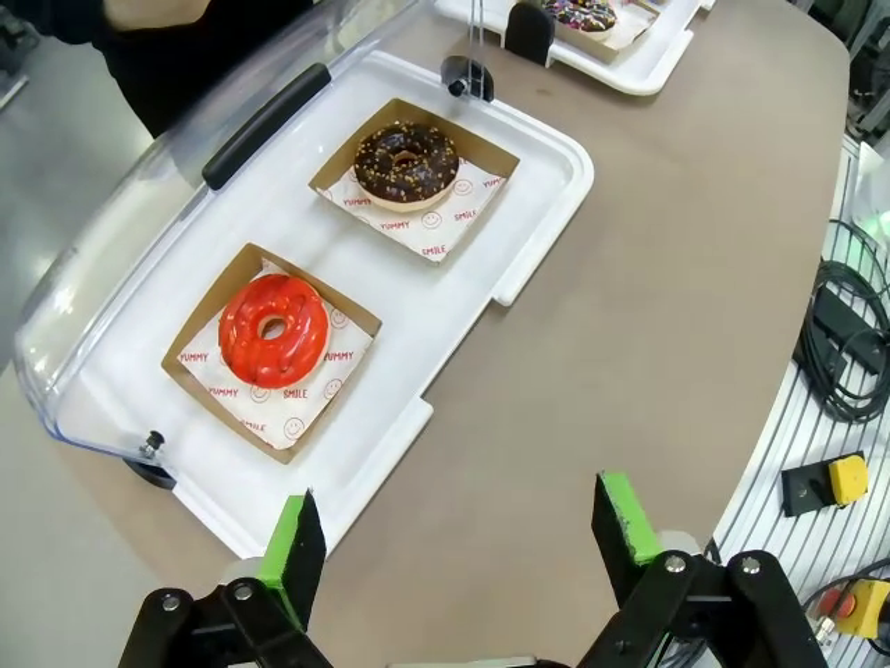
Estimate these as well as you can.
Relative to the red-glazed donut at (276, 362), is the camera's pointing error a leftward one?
No
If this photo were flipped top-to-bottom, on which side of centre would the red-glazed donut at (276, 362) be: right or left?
Left
